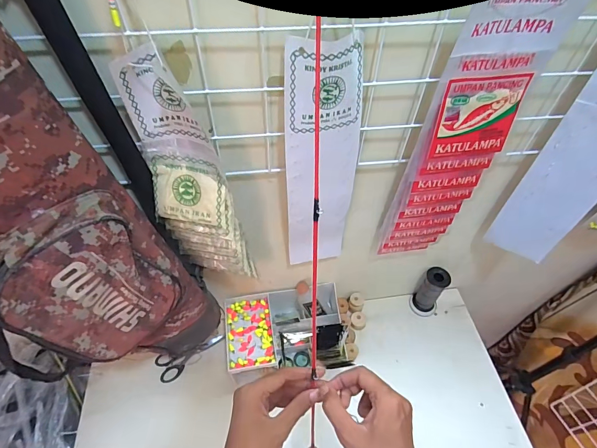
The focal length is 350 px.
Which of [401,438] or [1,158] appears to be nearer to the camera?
[1,158]

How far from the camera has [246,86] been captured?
37.9cm

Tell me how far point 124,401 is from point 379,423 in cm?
55.6

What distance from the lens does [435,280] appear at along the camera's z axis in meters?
0.72

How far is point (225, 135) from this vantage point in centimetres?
41.8

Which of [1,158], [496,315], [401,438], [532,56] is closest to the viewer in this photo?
[1,158]

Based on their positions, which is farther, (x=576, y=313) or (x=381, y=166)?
(x=576, y=313)

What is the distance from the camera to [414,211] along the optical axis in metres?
0.54

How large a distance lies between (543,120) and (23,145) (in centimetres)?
58.8

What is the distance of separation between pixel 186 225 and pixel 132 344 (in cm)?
17.8

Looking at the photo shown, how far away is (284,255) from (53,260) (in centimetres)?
36.5

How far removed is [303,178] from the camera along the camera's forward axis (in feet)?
1.50

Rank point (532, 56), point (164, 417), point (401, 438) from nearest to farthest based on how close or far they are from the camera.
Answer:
point (401, 438) → point (532, 56) → point (164, 417)

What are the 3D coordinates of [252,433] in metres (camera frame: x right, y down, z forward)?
(-0.046, 0.210, 0.354)

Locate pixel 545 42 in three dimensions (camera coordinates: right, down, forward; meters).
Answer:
(0.254, -0.187, 0.364)

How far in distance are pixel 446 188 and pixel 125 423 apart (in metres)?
0.70

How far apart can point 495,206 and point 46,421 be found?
0.87 metres

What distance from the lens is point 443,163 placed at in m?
0.46

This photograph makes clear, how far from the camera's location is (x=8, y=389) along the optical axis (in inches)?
24.82

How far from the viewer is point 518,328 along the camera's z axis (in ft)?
3.60

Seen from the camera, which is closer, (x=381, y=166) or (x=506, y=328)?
(x=381, y=166)

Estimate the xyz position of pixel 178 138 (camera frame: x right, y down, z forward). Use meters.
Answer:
(-0.135, -0.097, 0.400)

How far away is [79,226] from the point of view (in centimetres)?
33.4
